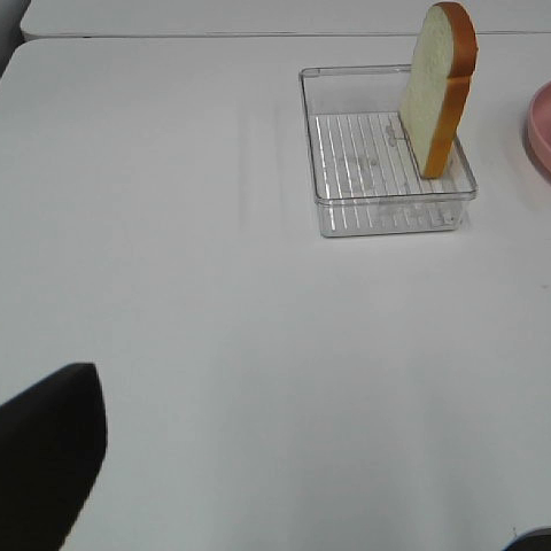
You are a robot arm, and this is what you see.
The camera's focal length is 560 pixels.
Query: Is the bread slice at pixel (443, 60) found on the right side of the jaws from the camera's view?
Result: Yes.
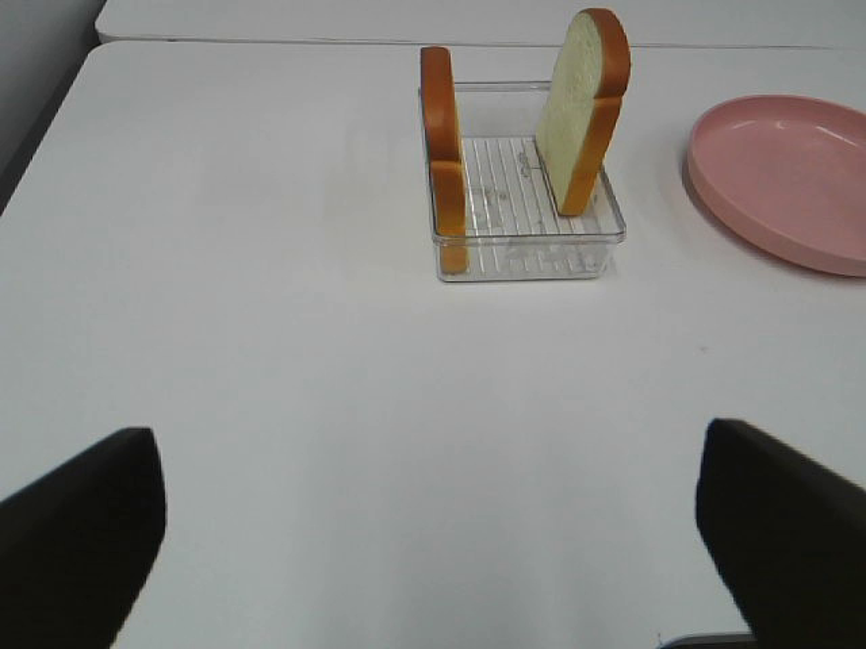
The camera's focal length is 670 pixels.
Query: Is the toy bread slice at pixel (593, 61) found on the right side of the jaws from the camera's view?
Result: Yes.
